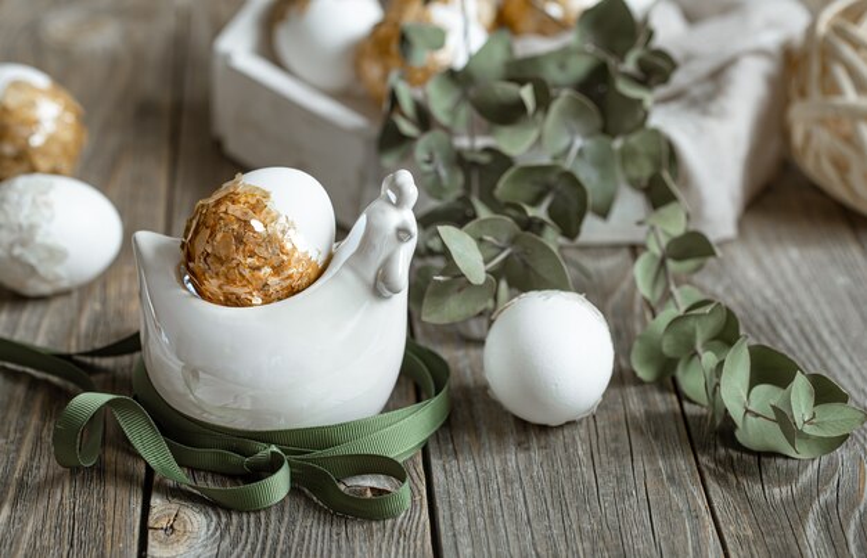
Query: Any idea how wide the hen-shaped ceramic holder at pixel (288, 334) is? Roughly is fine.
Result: 8 centimeters
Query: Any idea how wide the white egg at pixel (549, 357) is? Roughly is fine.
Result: 5 centimeters
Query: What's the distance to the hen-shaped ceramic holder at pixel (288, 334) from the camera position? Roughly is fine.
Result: I'd say 68 centimeters.
